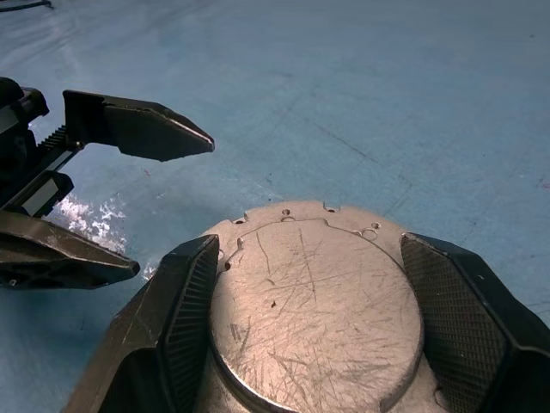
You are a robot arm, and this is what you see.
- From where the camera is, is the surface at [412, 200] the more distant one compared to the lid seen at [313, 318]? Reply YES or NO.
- YES
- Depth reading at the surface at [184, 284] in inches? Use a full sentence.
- The camera is separated from the surface at [184, 284] by 2.9 inches.
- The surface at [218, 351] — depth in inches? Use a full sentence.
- From where the picture was taken, the surface at [218, 351] is about 3.3 inches away.
